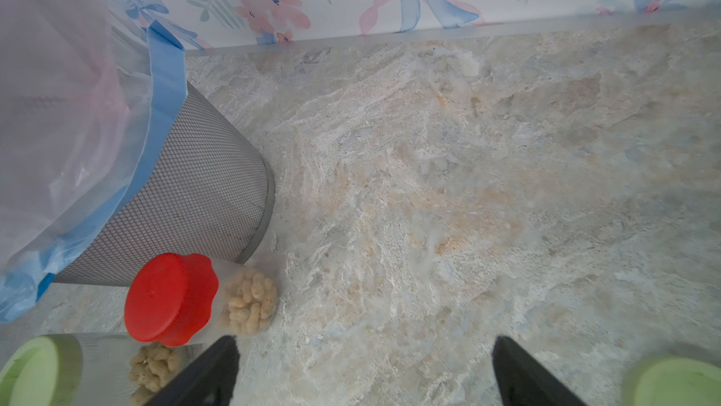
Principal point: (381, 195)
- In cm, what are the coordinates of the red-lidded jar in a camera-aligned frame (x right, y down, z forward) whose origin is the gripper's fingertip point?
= (-14.1, 2.8, 12.6)
